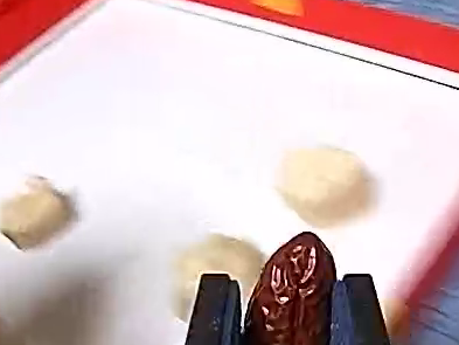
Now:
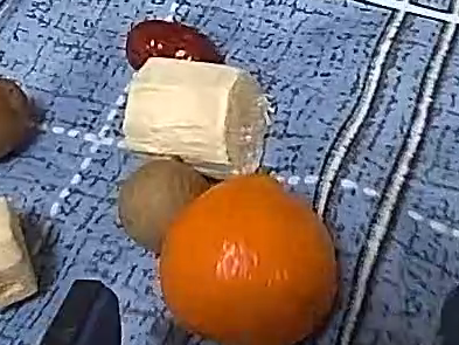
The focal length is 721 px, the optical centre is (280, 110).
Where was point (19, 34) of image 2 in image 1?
out of view
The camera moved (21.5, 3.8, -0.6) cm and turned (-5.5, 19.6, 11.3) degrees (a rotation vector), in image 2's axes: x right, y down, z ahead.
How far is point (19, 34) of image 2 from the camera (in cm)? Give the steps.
In image 1: out of view, so can't triangulate
Depth ≈ 21.6 cm
